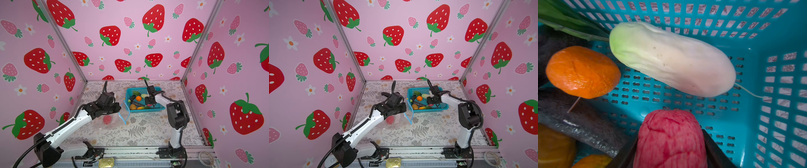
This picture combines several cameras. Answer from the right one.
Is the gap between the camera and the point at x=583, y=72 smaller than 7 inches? Yep
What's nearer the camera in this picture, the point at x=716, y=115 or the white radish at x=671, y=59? That's the white radish at x=671, y=59.
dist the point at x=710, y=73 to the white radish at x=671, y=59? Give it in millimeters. That's roughly 37 millimeters.
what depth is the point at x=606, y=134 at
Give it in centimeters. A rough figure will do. 11 centimeters.
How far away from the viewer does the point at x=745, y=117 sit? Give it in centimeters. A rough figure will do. 13 centimeters.
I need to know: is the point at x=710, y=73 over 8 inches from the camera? Nope
